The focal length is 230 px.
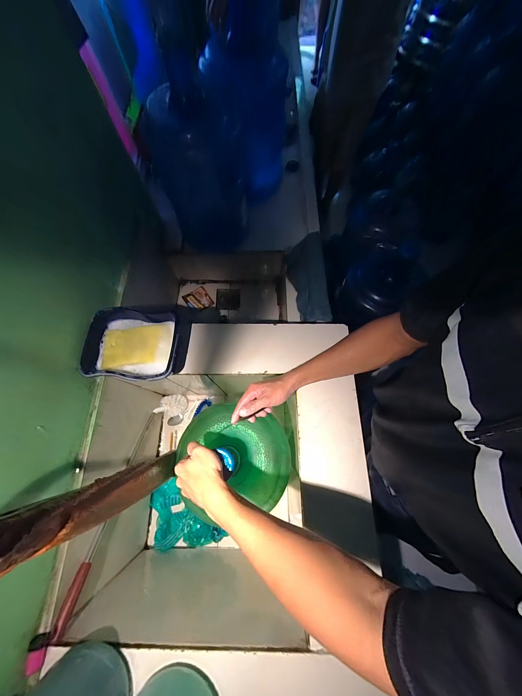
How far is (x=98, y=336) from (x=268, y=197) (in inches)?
34.64

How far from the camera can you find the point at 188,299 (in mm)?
1044

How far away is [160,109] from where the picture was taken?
1.942 ft

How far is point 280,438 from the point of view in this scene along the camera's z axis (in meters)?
0.506

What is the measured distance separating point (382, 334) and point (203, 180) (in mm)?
799

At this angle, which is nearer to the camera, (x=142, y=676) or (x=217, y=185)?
(x=142, y=676)

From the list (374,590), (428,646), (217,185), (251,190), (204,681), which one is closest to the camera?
(428,646)

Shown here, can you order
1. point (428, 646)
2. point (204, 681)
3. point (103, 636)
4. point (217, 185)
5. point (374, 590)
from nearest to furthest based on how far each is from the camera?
point (428, 646) < point (374, 590) < point (204, 681) < point (103, 636) < point (217, 185)

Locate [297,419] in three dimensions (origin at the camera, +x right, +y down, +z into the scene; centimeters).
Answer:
(8.3, 16.1, 53.0)

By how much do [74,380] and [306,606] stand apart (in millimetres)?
555

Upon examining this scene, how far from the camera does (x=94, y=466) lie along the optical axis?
0.539 m

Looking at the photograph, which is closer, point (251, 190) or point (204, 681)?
point (204, 681)

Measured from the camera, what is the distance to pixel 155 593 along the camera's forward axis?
0.582 metres

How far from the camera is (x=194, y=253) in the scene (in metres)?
0.910

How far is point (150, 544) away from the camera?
2.501 ft

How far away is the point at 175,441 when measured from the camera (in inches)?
33.94

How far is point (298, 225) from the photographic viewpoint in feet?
3.739

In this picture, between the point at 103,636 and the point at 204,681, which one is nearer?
the point at 204,681

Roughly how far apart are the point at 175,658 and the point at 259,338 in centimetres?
61.0

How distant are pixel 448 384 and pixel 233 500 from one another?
0.971 feet

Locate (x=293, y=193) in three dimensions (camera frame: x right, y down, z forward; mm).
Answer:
(148, -705, 1070)

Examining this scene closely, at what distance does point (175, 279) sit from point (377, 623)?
1.096 m

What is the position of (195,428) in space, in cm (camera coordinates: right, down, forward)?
(-14.3, 17.6, 51.4)
